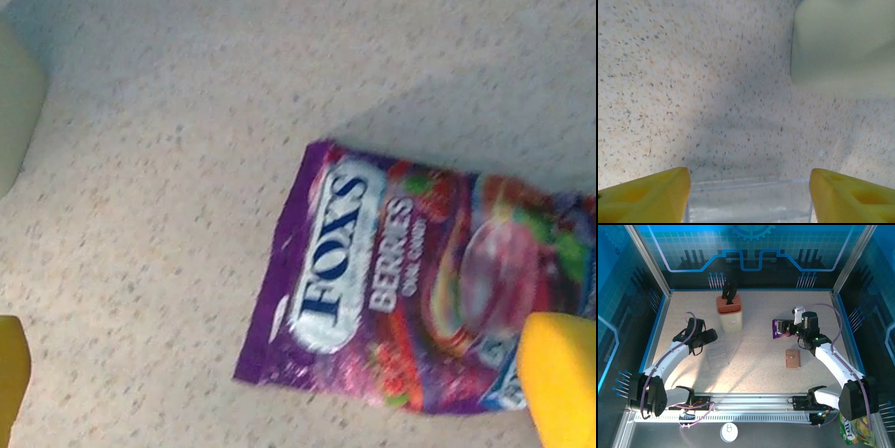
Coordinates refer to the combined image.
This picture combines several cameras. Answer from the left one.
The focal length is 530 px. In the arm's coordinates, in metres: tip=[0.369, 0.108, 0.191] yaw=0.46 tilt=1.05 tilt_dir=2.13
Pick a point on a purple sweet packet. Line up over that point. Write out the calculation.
Purple sweet packet: at (437, 289)
Going straight down, the gripper lands at: (335, 432)
Gap right in the picture ~ 0.049 m
Gap up in the picture ~ 0.050 m
Picture right, in the arm's axes = (cos(yaw), sin(yaw)) = (cos(0.46), sin(0.46)) = (0.896, 0.444)
Picture up, in the arm's axes = (-sin(yaw), cos(yaw)) = (-0.444, 0.896)
Move = gap right * picture right + gap up * picture up = 0.049 * (0.896, 0.444) + 0.050 * (-0.444, 0.896) = (0.022, 0.067) m
New position = tip + move = (0.369, 0.108) + (0.022, 0.067) = (0.391, 0.175) m
Distance to move = sqrt(0.022**2 + 0.067**2) = 0.071 m
Lined up already (within 0.02 m)? 0.071 >= 0.02, so no
